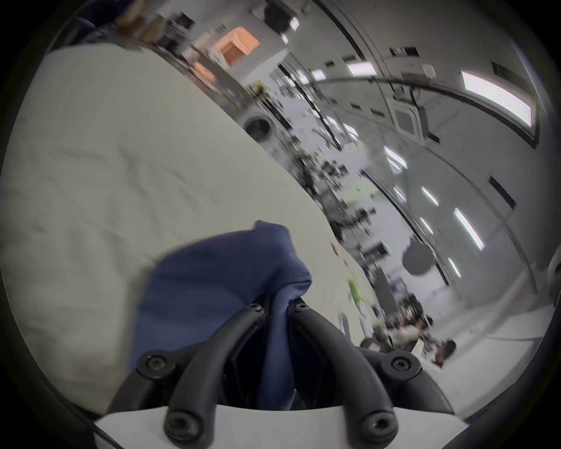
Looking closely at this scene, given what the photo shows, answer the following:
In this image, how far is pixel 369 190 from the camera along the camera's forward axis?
533.4 cm

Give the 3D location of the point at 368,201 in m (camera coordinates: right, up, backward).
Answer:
(2.995, 0.807, -5.121)

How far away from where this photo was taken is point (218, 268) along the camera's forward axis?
0.20 metres

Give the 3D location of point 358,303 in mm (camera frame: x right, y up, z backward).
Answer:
(446, -451, -814)

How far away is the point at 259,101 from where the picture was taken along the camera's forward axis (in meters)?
1.65

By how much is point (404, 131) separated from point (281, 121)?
3.47m

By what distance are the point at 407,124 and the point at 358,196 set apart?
3.11 metres

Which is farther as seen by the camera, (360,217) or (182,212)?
(360,217)

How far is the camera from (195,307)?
14.0cm

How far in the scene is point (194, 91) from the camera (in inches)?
22.70

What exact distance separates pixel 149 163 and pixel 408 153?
954.8cm

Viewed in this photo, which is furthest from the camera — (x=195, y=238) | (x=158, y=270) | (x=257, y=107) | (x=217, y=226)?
(x=257, y=107)

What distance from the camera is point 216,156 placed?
0.43 metres

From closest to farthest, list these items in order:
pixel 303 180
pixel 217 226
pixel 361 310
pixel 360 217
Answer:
pixel 217 226
pixel 361 310
pixel 360 217
pixel 303 180

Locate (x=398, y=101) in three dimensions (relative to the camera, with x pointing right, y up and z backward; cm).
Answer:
(261.8, 273.5, -235.3)

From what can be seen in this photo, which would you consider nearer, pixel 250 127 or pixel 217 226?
pixel 217 226

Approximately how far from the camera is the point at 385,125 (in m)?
6.40

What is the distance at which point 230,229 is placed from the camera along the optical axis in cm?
32.4

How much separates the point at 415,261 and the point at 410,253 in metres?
0.23

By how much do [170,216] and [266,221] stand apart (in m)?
0.29

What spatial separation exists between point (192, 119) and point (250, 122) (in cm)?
174.3

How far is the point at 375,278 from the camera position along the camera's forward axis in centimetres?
320.3

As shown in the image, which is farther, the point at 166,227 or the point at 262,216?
the point at 262,216
